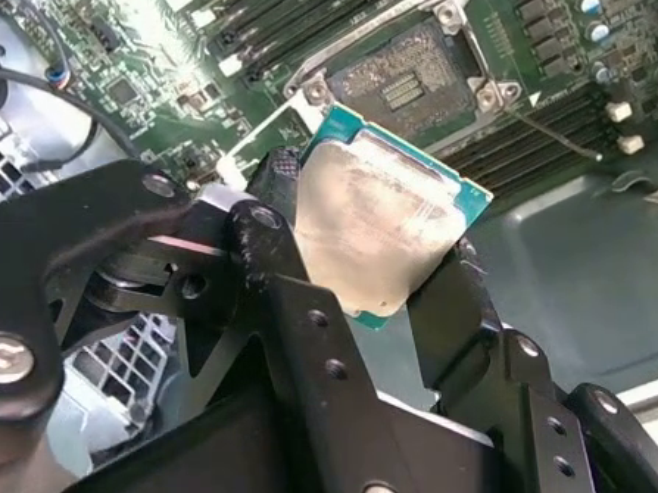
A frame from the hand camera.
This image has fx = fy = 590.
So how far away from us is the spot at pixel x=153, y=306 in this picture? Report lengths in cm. The camera is 10.2 cm from the spot at pixel x=153, y=306.
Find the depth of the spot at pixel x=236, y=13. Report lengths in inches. Maybe 10.6 in.
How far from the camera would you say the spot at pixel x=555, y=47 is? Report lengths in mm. About 276 mm from the camera.
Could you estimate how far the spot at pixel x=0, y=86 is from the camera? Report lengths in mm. The spot at pixel x=0, y=86 sits about 282 mm away.
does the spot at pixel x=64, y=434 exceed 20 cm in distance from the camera Yes.
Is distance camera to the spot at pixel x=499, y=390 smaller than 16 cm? Yes.
